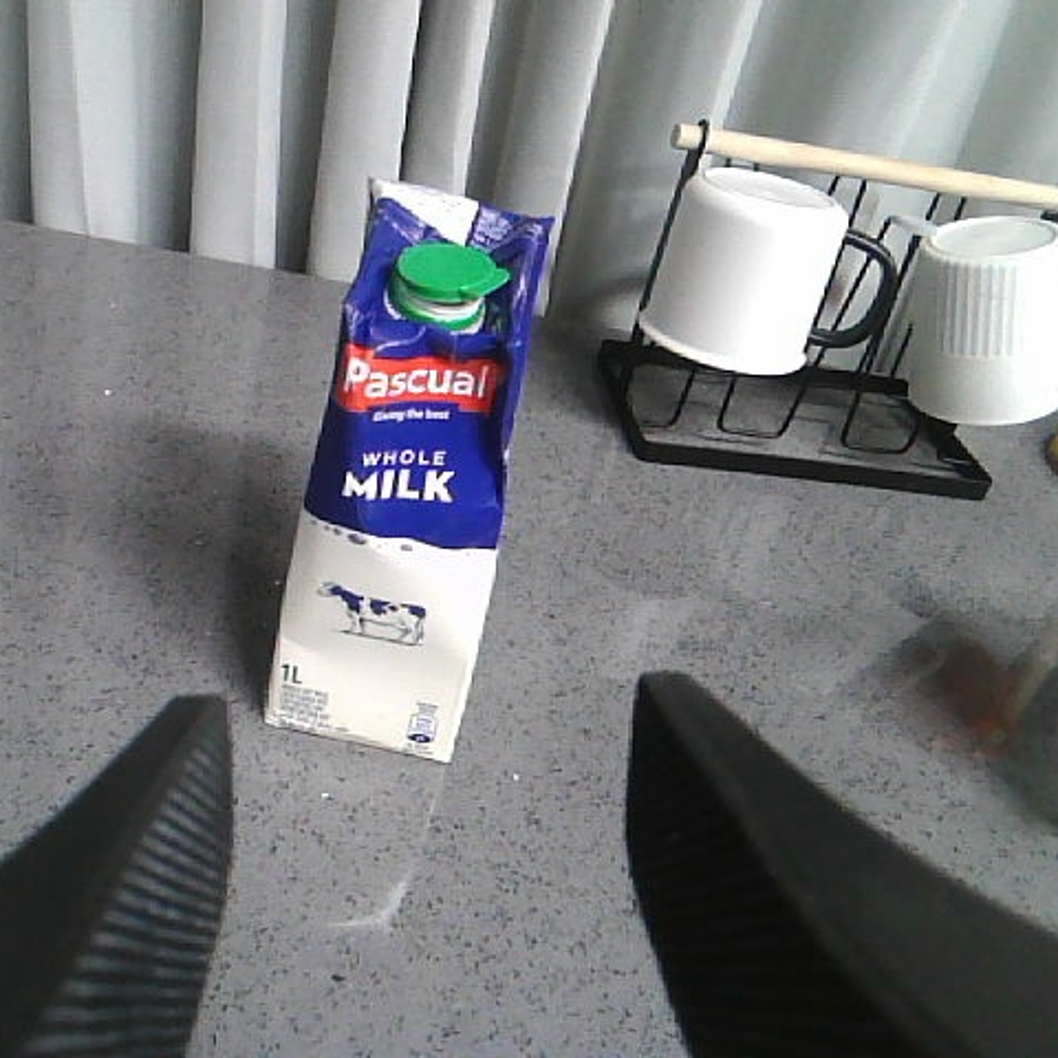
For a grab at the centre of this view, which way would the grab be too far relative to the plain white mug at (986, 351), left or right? left
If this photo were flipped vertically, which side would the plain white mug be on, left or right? right
